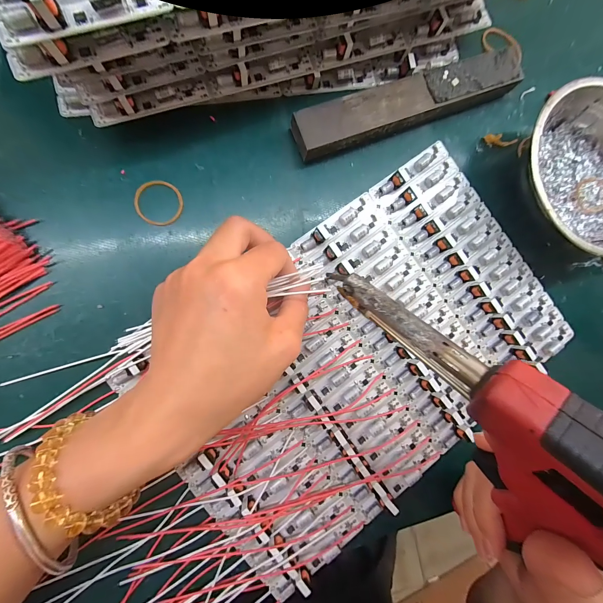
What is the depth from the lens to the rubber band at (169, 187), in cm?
19.1
